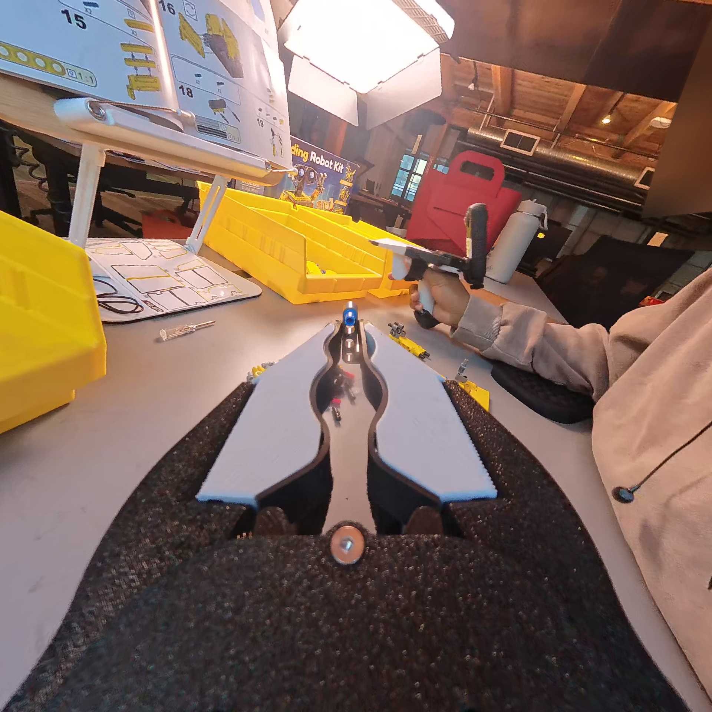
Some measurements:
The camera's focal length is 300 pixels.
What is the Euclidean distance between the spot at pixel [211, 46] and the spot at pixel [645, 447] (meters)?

Roughly 0.580m in a straight line.

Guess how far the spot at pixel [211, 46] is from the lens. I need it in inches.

Estimated at 11.7in.

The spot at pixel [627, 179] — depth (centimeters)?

Approximately 497.0cm.

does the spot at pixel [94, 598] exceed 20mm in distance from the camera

yes

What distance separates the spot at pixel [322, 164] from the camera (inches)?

Its depth is about 26.8in.

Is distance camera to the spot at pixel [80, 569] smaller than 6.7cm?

no

